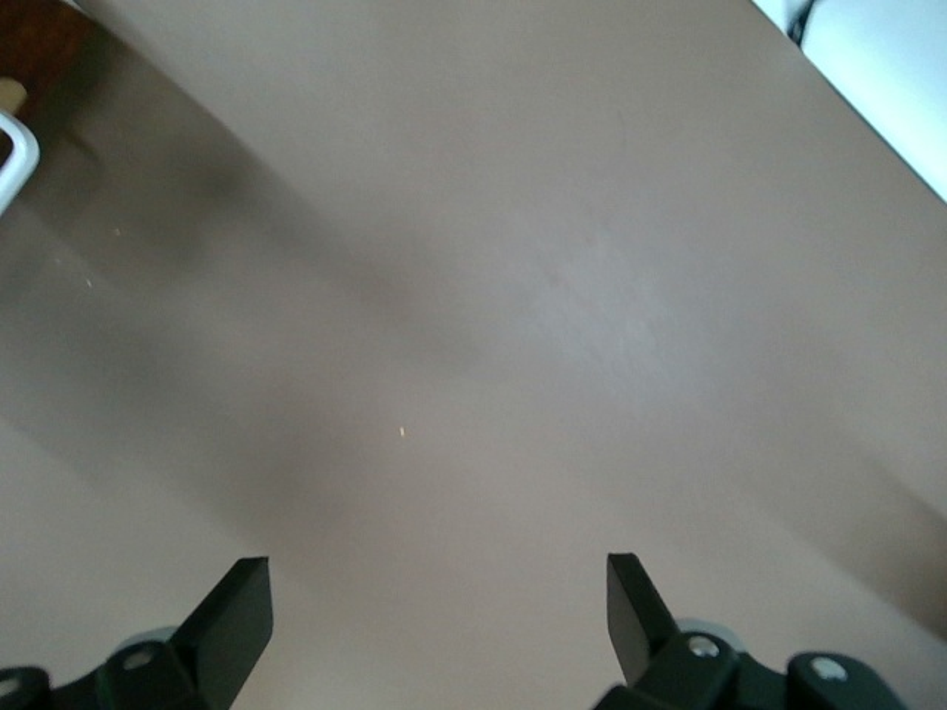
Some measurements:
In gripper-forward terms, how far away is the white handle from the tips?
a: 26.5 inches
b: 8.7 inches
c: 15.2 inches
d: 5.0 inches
b
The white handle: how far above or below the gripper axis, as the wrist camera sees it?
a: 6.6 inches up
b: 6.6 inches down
a
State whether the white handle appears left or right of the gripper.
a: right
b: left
b
